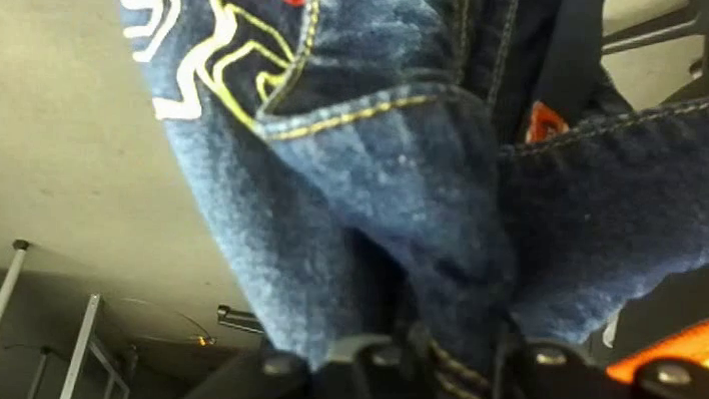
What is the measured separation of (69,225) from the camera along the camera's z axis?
10.477 ft

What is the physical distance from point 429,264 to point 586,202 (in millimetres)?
47

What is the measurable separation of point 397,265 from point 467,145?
3.3 cm

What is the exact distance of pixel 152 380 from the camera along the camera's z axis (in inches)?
191.60

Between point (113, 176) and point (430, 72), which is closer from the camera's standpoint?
point (430, 72)

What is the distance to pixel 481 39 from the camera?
0.587ft

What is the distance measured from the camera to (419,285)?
0.15 meters

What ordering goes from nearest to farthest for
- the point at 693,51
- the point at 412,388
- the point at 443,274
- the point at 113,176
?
the point at 412,388 → the point at 443,274 → the point at 693,51 → the point at 113,176

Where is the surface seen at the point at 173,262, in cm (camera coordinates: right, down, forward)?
(-84.5, 29.2, 336.8)

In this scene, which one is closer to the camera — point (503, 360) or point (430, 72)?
point (503, 360)

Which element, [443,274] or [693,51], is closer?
[443,274]

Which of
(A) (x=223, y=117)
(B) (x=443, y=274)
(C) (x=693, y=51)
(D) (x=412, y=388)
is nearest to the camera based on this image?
(D) (x=412, y=388)

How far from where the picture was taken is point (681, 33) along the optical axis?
6.385 feet

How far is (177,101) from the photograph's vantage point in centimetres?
17.6

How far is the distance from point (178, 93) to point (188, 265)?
129.66 inches

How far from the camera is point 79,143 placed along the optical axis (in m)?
2.67

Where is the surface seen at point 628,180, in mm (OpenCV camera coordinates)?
(63, -4, 176)

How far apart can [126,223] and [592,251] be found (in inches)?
122.87

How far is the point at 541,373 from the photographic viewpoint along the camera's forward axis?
4.82 inches

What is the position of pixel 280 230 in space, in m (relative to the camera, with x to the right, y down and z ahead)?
(-0.017, 0.007, 0.168)

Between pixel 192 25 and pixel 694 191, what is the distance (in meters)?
0.12

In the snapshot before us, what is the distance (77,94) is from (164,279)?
4.397ft

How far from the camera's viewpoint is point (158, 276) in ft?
11.53
